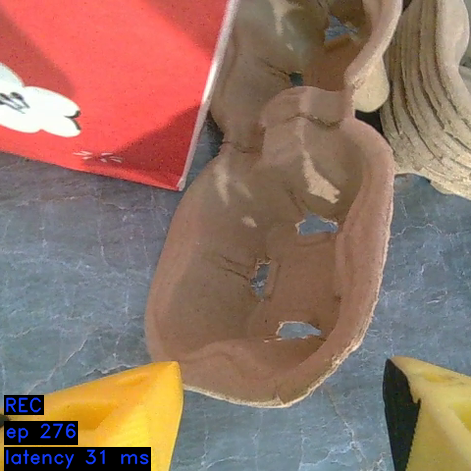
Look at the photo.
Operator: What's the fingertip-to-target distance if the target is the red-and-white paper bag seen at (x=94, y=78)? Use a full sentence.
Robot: From the fingertips, the distance to the red-and-white paper bag seen at (x=94, y=78) comes to 9.4 cm.
